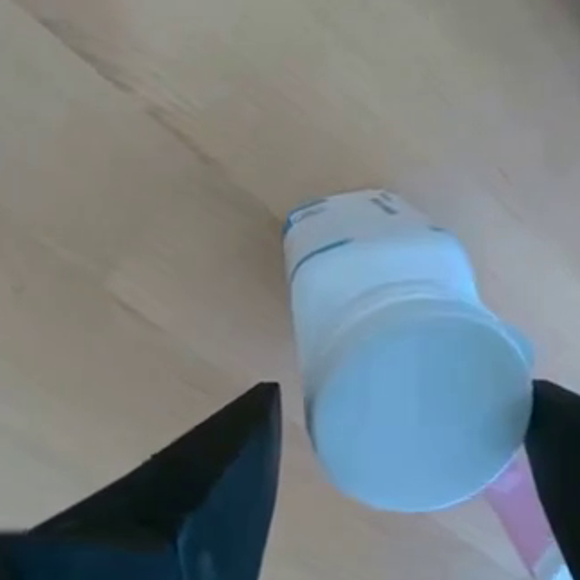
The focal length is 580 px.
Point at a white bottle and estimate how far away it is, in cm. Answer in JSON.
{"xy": [412, 360], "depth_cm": 8.9}
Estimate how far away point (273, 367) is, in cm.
17.7
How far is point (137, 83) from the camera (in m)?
0.147
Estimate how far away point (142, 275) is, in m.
0.163
